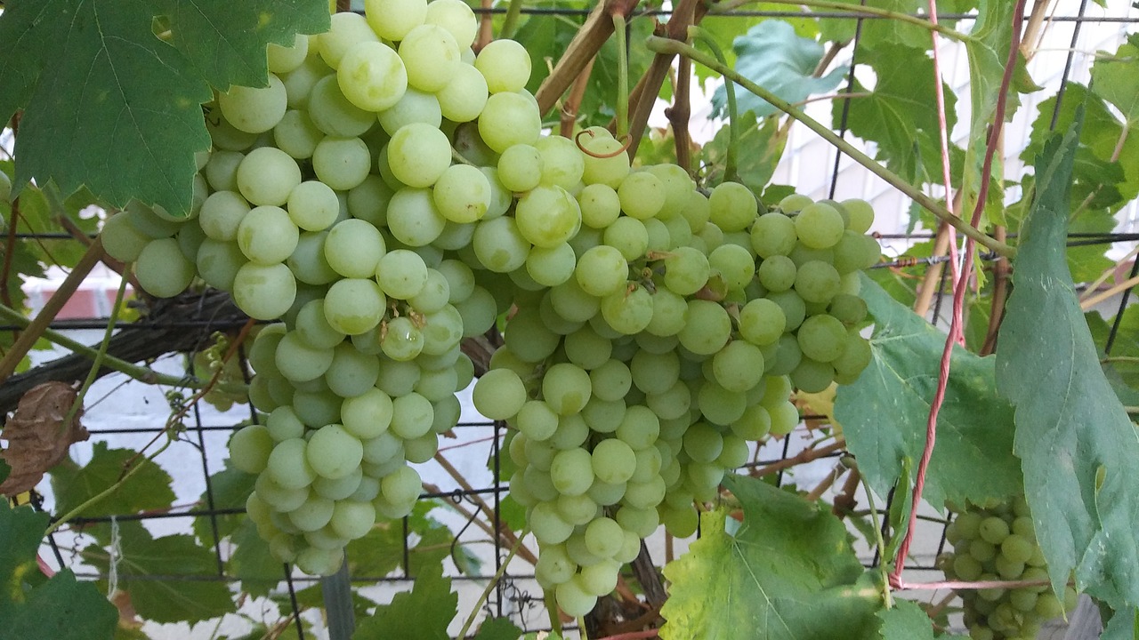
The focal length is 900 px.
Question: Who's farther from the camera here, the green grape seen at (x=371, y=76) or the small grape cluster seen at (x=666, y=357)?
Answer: small grape cluster

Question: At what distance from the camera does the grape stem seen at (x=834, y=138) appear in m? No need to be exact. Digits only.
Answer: 0.27

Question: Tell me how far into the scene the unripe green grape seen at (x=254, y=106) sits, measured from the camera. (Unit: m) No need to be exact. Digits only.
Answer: 0.21

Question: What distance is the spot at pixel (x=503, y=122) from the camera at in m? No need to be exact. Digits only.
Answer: 0.22

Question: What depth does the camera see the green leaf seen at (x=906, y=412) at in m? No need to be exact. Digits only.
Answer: 0.32

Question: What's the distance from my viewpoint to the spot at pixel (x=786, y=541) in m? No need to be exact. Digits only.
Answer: 0.32

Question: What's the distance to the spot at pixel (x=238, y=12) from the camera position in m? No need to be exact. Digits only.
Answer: 0.20

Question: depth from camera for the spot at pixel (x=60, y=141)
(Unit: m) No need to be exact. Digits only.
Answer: 0.21

